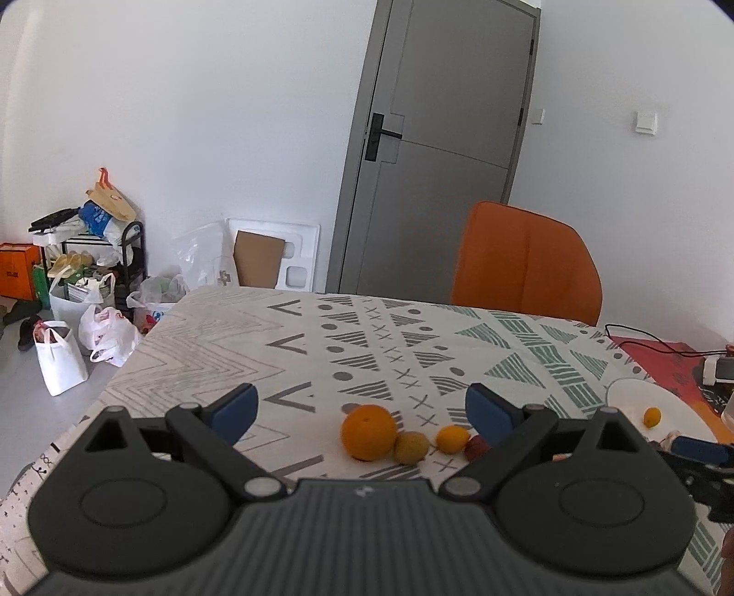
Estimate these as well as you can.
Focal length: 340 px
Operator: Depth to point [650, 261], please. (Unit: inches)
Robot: 31.5 in
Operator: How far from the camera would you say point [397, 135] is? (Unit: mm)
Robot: 1464 mm
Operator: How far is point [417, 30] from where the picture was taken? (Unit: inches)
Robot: 48.1 in
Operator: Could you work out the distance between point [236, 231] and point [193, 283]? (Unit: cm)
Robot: 33.1 cm
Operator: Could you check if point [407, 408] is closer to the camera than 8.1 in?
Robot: no
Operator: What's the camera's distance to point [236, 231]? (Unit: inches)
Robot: 60.9 in
